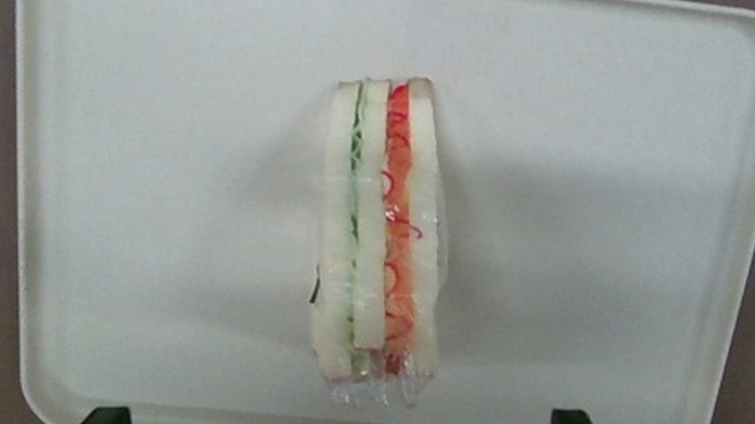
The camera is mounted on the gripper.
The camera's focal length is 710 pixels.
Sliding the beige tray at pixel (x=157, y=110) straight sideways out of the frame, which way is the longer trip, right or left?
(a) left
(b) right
b
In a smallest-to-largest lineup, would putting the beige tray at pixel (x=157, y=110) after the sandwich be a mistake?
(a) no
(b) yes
a
